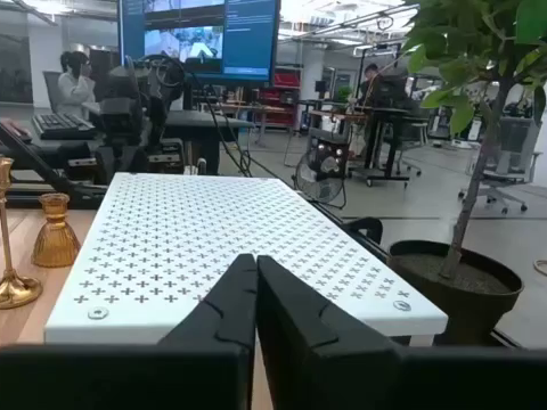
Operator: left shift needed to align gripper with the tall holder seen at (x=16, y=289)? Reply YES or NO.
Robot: YES
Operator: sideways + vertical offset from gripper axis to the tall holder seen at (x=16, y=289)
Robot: left by 24.8 cm and down by 18.2 cm
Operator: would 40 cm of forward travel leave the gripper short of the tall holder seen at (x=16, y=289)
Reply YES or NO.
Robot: NO
